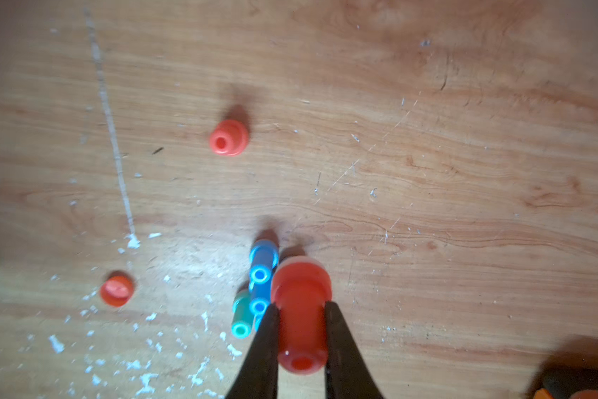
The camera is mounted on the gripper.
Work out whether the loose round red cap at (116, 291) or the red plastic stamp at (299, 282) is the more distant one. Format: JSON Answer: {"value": "loose round red cap"}
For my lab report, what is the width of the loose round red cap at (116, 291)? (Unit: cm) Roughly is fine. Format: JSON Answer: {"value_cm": 3}
